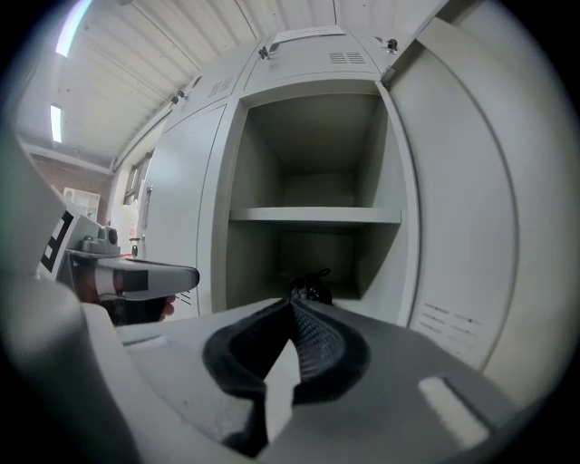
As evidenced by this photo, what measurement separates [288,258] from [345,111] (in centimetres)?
49.7

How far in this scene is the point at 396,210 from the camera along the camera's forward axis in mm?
169

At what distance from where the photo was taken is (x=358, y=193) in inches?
17.15

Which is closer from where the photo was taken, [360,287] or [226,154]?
[226,154]

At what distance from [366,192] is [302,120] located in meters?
0.246

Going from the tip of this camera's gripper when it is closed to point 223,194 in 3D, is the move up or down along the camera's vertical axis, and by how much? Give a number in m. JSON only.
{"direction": "up", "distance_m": 0.109}

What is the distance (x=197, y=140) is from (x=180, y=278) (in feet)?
0.816

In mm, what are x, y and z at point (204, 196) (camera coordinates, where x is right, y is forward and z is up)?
(-132, 184, 53)

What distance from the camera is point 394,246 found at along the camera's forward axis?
18.4 cm

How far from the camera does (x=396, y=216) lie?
169mm

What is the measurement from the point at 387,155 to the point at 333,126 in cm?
14.9

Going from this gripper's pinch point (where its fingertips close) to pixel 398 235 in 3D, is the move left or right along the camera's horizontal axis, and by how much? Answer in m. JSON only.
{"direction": "right", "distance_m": 0.168}

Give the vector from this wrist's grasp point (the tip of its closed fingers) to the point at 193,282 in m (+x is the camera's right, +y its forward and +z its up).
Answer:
(-0.105, 0.026, -0.006)

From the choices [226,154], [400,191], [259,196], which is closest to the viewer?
[400,191]

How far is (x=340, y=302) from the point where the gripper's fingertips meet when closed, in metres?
0.300

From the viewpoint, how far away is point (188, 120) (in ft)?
0.742

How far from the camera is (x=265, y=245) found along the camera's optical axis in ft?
1.328

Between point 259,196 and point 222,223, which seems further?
point 259,196

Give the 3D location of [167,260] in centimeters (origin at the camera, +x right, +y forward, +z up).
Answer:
(-23.3, 20.2, -5.5)

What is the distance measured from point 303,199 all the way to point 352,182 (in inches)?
8.43

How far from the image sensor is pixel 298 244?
1.753 feet

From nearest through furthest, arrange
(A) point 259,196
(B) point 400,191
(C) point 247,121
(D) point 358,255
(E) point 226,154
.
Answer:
(B) point 400,191 < (E) point 226,154 < (C) point 247,121 < (A) point 259,196 < (D) point 358,255

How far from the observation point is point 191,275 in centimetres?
13.1

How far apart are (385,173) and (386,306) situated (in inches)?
9.26

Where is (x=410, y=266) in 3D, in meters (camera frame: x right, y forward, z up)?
(0.129, 0.117, -0.038)

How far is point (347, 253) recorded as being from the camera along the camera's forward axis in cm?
49.3

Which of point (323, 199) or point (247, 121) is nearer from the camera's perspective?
point (247, 121)
